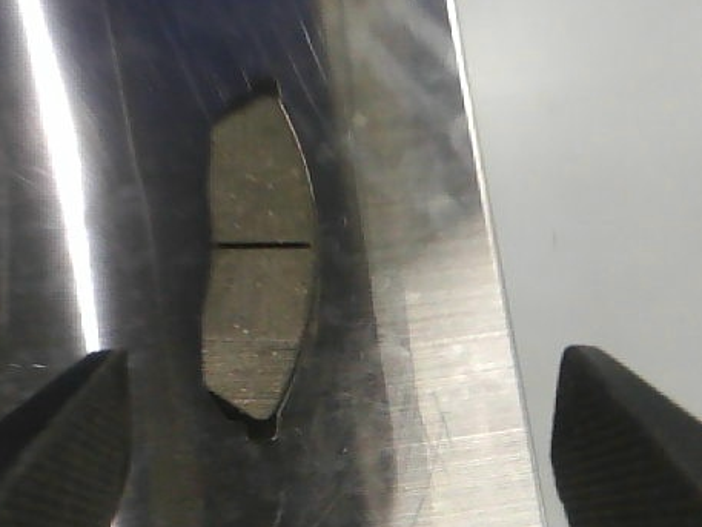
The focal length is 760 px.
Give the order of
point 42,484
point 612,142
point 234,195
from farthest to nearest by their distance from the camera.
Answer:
point 612,142
point 234,195
point 42,484

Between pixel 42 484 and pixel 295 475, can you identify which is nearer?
pixel 42 484

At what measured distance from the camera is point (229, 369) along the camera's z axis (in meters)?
0.243

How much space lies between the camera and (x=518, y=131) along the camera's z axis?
0.982 m

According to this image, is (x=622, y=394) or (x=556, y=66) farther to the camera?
(x=556, y=66)

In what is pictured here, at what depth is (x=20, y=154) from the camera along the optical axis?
0.256 m

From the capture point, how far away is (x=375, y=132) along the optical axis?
25.6cm

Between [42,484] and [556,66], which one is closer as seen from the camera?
[42,484]

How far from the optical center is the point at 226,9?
0.844 ft

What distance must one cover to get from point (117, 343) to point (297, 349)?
6.1 centimetres

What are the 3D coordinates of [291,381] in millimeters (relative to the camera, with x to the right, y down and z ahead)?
(-19, 38, 248)

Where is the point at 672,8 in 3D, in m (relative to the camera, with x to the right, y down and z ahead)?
(0.414, -0.330, 0.971)

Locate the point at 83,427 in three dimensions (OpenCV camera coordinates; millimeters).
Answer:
(-34, 21, 97)

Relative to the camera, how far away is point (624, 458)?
93 mm

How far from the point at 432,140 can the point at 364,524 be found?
0.128 metres

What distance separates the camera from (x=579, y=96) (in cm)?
98.0

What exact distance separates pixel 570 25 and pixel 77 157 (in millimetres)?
868

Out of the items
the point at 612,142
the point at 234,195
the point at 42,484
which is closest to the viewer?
the point at 42,484

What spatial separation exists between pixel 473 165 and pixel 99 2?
0.462 feet

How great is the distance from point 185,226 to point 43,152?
0.179ft

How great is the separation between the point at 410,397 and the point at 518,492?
0.045 meters

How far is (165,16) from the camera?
0.257 meters

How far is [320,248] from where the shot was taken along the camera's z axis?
0.822ft
